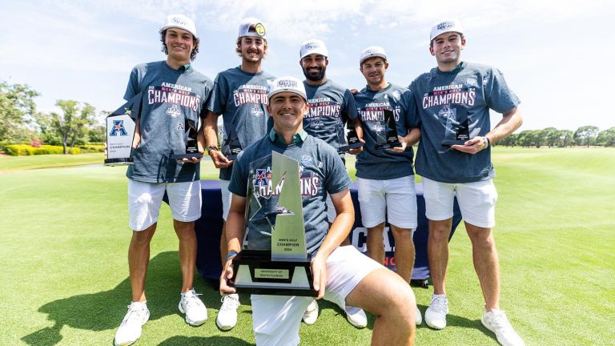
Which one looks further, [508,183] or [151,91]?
[508,183]

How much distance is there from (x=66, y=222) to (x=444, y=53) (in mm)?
6728

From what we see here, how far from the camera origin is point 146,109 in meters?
2.74

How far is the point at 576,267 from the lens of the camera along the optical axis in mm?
3760

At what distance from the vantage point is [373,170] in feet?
10.0

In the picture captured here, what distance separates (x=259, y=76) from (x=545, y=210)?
7.75 metres

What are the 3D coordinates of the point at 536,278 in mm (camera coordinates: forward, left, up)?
(3484, -2597, -1192)

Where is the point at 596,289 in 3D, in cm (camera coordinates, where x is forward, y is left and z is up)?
(319, -300, -121)

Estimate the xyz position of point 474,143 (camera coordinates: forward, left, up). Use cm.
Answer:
(258, -140, 24)

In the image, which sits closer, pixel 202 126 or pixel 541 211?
pixel 202 126

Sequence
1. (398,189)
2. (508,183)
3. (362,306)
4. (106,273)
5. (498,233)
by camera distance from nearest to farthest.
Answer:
(362,306), (398,189), (106,273), (498,233), (508,183)

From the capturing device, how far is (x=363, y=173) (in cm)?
313

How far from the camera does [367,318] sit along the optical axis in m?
2.77

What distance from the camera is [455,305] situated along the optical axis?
2.94 metres

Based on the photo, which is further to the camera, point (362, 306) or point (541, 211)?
point (541, 211)

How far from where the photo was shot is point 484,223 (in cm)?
268

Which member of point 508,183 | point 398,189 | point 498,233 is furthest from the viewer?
point 508,183

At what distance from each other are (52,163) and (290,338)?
119ft

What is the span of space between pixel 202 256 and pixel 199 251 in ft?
0.20

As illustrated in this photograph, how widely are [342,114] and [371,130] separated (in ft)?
1.11

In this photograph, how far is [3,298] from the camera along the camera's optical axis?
2971mm

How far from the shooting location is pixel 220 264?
11.1 ft

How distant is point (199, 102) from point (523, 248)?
484 cm
